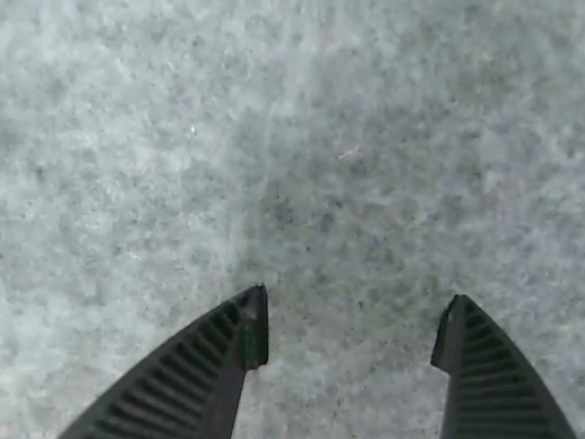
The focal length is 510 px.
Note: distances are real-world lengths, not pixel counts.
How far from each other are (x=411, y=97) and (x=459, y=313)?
5.0 centimetres

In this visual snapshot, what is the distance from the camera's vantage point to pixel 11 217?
0.424 feet

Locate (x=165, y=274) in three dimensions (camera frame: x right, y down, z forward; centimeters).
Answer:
(-3.2, 1.4, 12.8)

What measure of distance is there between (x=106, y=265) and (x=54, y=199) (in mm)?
20

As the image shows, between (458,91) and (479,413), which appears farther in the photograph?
(458,91)

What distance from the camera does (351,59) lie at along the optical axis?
0.386 feet

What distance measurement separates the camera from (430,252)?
123mm

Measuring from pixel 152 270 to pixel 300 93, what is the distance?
0.057 metres

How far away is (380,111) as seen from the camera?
119 millimetres

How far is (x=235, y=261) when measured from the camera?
12.6 centimetres

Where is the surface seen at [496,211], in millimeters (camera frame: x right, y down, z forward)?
(48, -2, 120)

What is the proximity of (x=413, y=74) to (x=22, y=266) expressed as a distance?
0.107m

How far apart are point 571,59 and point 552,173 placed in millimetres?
26

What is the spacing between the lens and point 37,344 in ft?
0.436

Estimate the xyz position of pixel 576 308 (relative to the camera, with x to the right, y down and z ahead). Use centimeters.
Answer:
(6.9, 2.2, 12.3)

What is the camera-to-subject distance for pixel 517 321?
4.88 inches

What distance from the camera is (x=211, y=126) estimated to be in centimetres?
12.3

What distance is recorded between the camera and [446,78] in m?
0.117

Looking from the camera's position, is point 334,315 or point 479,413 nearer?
point 479,413

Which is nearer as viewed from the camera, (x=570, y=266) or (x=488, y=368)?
(x=488, y=368)

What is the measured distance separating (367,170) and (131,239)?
0.060 m
